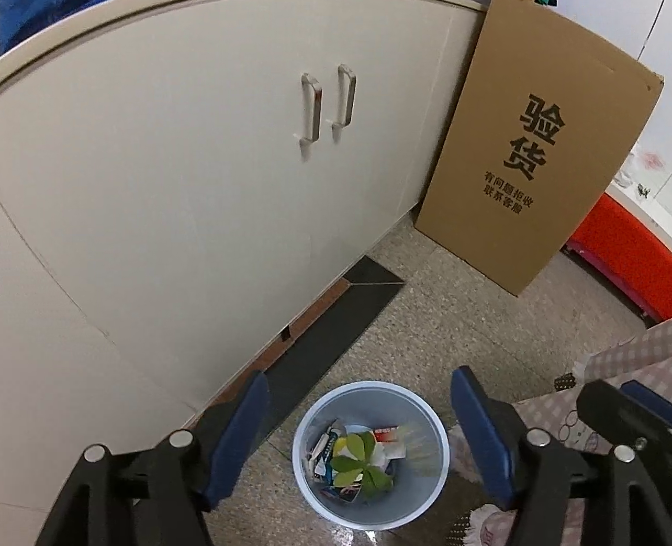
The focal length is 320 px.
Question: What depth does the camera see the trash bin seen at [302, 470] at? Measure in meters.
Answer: about 0.406 meters

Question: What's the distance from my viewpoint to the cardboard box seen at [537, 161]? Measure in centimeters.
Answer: about 64.6 centimeters

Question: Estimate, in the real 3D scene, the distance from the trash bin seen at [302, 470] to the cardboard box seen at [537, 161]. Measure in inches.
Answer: about 32.3 inches

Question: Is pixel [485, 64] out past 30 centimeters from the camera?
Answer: yes

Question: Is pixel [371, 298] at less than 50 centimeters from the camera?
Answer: no

